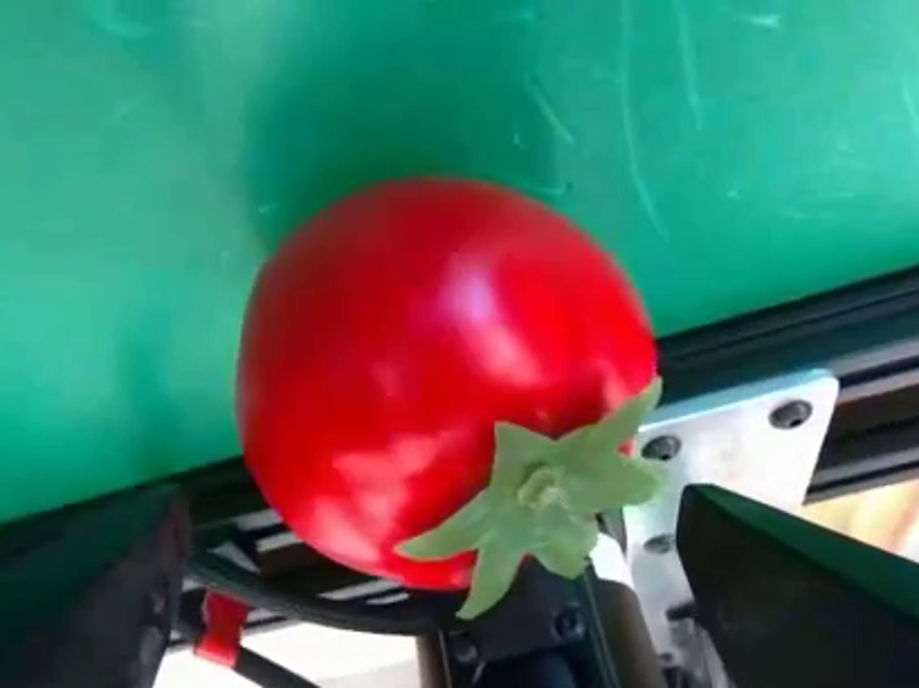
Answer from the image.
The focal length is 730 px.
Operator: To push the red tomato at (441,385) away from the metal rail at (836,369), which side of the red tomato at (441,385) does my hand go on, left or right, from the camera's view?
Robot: right
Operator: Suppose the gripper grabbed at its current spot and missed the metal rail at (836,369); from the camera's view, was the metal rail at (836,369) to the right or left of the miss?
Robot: right
